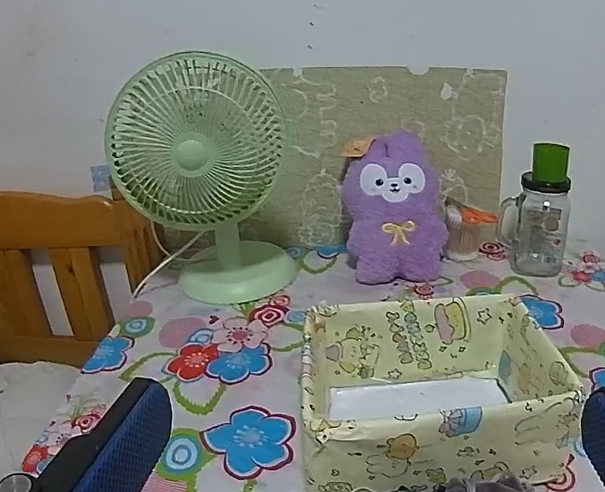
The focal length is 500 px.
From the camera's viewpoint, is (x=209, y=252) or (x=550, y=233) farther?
(x=209, y=252)

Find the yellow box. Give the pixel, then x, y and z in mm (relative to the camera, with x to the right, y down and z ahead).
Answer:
(435, 444), at (85, 132, 303)

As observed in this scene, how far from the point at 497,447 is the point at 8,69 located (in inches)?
35.85

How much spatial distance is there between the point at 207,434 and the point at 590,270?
1.924 ft

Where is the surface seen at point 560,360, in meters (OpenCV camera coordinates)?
(0.191, 0.088, 0.329)

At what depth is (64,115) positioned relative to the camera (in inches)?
29.98

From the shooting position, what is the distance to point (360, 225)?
0.679 m

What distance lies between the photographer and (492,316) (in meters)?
0.433

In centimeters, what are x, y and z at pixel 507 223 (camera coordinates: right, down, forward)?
(29.9, -3.2, 68.1)

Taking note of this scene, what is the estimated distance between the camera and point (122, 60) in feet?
2.370

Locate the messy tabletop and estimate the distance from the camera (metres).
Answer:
(225,403), 0.468 metres

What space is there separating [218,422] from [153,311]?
247 millimetres

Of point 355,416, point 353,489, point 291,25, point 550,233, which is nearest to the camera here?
point 353,489

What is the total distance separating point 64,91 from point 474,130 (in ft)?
2.229

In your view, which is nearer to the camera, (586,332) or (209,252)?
(586,332)

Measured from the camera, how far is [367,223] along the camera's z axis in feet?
2.207

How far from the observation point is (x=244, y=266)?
0.702m

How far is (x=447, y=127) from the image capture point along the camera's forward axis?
728 millimetres

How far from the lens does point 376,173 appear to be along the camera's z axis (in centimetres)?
68.8
